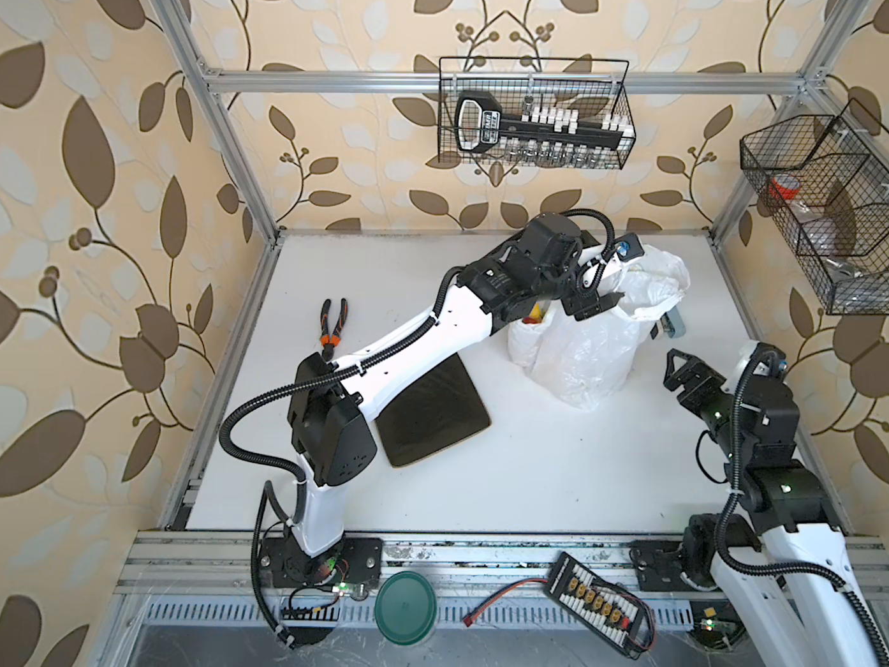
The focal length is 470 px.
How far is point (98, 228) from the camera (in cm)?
70.2
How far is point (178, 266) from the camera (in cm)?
89.1
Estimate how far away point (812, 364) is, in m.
0.938
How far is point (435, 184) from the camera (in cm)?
114.3
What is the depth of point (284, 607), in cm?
72.9
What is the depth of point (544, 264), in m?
0.585
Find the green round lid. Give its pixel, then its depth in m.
(405, 602), 0.631 m
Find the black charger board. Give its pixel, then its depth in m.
(612, 615), 0.696 m
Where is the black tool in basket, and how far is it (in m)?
(481, 127), 0.867 m
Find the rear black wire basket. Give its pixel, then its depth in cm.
(579, 124), 83.0 cm
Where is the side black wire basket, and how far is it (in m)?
(872, 236), 0.748 m
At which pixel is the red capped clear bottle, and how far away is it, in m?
(785, 186), 0.894 m
